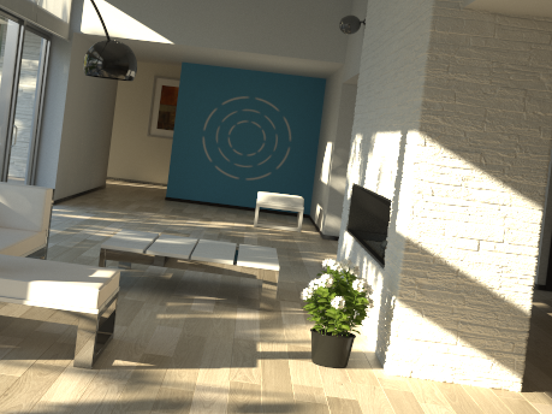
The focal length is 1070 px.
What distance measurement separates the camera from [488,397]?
217 inches

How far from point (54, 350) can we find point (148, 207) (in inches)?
383

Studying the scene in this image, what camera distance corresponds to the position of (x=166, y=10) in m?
13.2

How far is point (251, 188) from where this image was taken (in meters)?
16.8

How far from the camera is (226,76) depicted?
16.7m

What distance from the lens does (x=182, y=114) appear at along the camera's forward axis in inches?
658

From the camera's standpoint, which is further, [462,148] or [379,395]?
[462,148]

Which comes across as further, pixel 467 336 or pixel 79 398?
pixel 467 336

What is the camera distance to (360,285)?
221 inches

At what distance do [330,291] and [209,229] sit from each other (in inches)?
281

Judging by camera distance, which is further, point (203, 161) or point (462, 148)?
point (203, 161)

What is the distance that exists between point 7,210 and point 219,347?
6.24 ft

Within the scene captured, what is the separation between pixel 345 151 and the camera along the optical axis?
13.4 m

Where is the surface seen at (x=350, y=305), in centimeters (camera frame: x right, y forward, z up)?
(39, 575, -52)

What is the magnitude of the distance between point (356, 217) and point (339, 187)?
14.8ft

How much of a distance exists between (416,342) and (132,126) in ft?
50.4

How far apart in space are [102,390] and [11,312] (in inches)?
25.5

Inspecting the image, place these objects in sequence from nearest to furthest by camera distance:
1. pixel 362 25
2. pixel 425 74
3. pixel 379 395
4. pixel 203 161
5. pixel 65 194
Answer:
pixel 379 395 < pixel 425 74 < pixel 362 25 < pixel 65 194 < pixel 203 161

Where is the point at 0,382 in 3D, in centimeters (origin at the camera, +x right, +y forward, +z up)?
(-116, 447, -74)

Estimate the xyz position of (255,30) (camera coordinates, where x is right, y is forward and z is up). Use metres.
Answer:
(-0.25, 13.25, 2.20)

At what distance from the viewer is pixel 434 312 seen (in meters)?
5.71

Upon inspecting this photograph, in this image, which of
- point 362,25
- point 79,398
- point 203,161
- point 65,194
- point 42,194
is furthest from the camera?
point 203,161

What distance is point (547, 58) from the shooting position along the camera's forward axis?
563 centimetres
